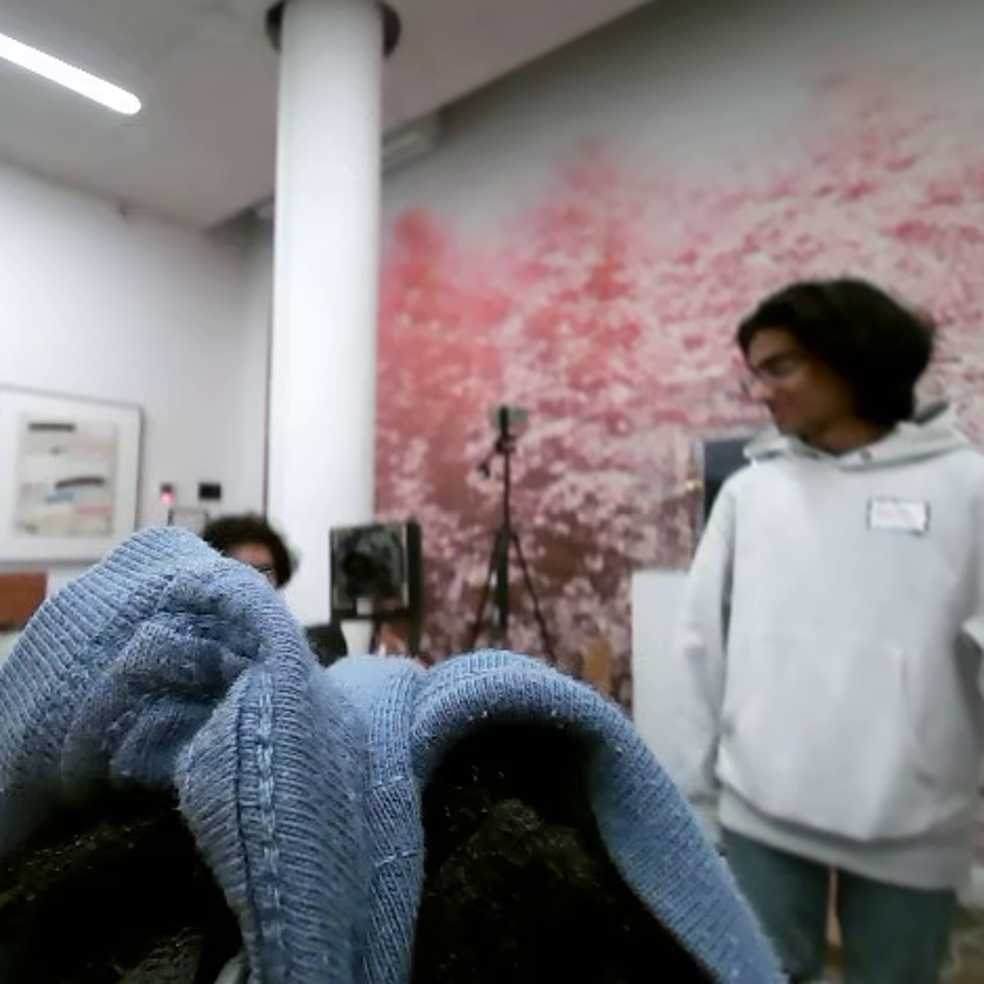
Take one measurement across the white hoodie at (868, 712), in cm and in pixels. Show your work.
True span ≈ 54.9 cm
Endpoints: (857, 871), (890, 434)
Span in the image = √((890 - 857)² + (871 - 434)²) = 438 px
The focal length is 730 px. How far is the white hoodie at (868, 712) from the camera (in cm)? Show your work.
Distance = focal length × true span / span in the image = 730 × 54.9 / 438 = 91.5 cm
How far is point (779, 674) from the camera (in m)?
0.963
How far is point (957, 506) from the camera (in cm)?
86.1
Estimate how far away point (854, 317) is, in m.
0.928
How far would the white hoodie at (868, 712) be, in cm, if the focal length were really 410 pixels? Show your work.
Distance = focal length × true span / span in the image = 410 × 54.9 / 438 = 51.4 cm
